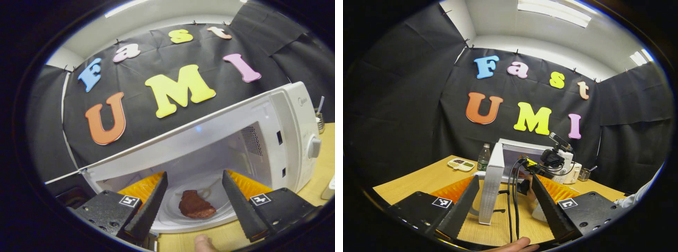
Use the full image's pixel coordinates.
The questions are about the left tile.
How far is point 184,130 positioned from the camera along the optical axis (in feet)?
0.376

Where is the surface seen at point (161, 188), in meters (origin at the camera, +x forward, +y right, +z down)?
(0.112, -0.011, 0.082)

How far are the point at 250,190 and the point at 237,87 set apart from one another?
66.5cm

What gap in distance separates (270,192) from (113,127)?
26.71 inches

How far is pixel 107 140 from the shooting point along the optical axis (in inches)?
22.80

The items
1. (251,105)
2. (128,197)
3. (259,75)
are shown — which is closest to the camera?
(128,197)

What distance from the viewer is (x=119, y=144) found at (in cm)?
57.8

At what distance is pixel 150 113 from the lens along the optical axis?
0.606 m

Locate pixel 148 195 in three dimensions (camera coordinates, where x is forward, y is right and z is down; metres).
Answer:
(0.087, -0.022, 0.074)

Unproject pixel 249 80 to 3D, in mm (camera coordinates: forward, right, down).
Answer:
(520, 506, -349)

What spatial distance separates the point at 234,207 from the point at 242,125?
4.08 inches

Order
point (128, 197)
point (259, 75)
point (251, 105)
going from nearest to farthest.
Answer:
point (128, 197) → point (251, 105) → point (259, 75)

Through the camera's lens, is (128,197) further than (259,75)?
No

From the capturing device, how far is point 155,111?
60.7cm

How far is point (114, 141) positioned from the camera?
58.0cm

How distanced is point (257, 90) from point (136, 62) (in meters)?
0.860

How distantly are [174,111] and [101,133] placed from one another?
1.500 ft

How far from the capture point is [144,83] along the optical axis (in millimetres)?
639

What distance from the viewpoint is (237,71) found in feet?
1.791

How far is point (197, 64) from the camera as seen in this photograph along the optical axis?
608mm

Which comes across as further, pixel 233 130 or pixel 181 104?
pixel 181 104

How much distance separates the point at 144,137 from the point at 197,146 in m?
0.500
